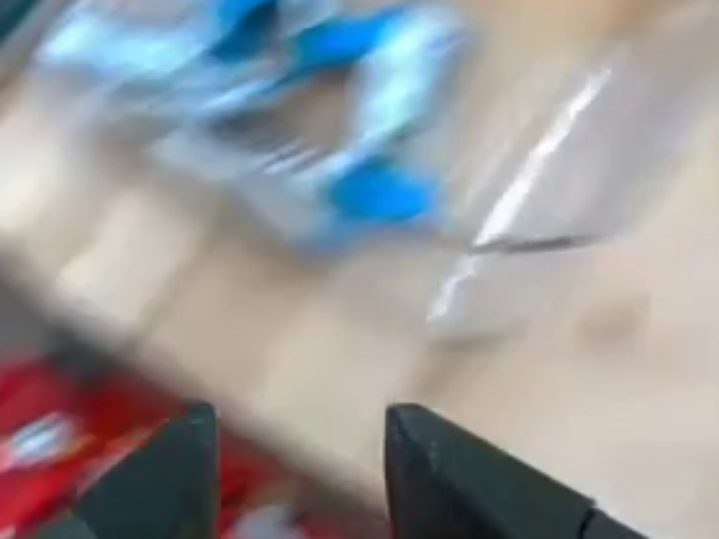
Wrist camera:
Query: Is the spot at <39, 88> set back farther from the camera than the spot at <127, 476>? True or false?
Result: True.
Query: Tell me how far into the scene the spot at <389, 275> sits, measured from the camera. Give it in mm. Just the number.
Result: 308
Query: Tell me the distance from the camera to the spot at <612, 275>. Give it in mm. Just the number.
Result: 308
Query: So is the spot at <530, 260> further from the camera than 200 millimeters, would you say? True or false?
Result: True.
